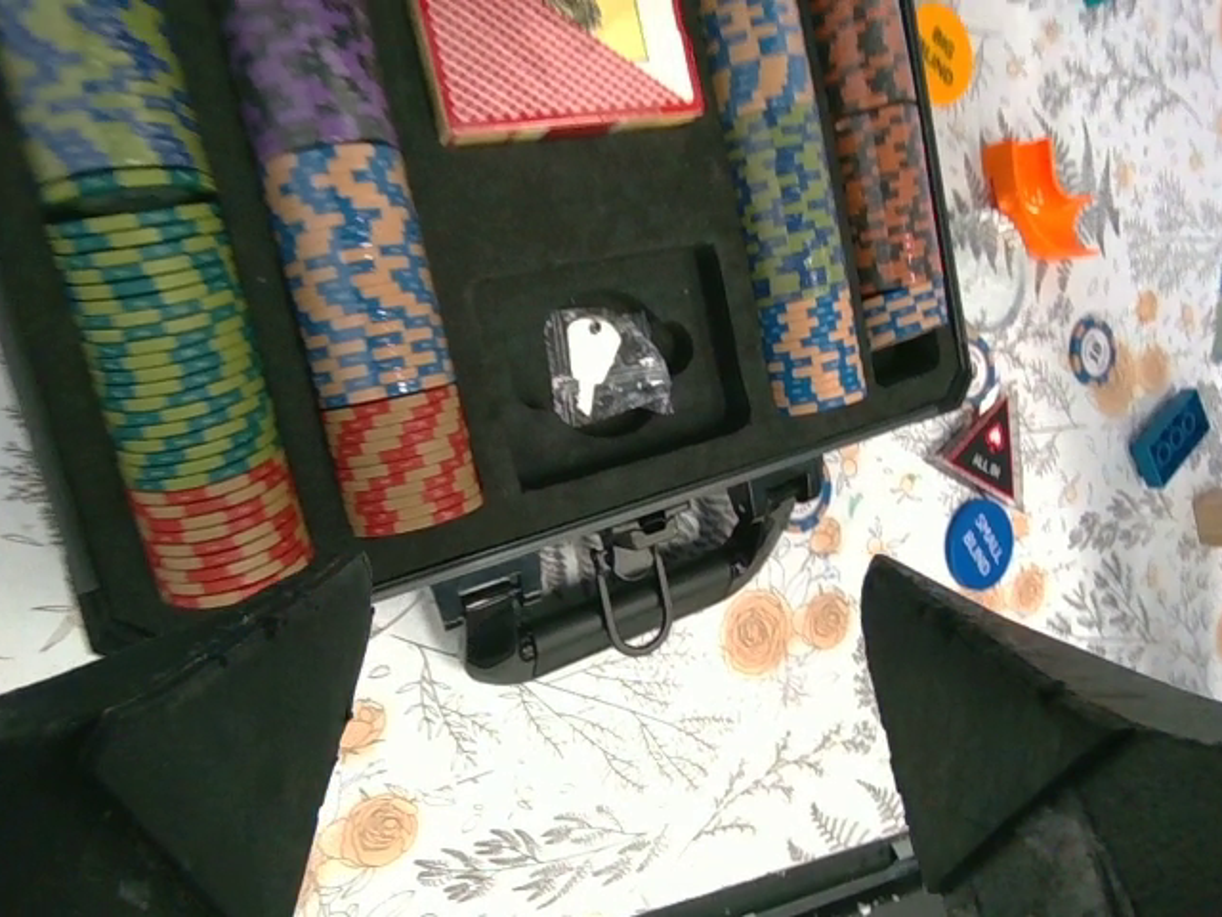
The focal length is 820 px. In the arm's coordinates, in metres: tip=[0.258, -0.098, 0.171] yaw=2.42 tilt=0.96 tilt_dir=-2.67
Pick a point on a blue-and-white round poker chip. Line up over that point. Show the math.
Blue-and-white round poker chip: at (1091, 352)
Going straight down, the gripper lands at: (442, 527)
Offset right in the picture ≈ 0.396 m
Offset up in the picture ≈ 0.084 m
Picture right, in the arm's axes = (cos(yaw), sin(yaw)) = (cos(2.42), sin(2.42)) = (-0.751, 0.661)
Picture up, in the arm's axes = (-sin(yaw), cos(yaw)) = (-0.661, -0.751)
Move = offset right × picture right + offset up × picture up = 0.396 × (-0.751, 0.661) + 0.084 × (-0.661, -0.751) = (-0.353, 0.199) m
New position = tip + move = (0.258, -0.098) + (-0.353, 0.199) = (-0.095, 0.101) m
Length of the move = √((-0.353)² + 0.199²) = 0.405 m
Lined up already (within 0.02 m)? 0.405 ≥ 0.02, so no
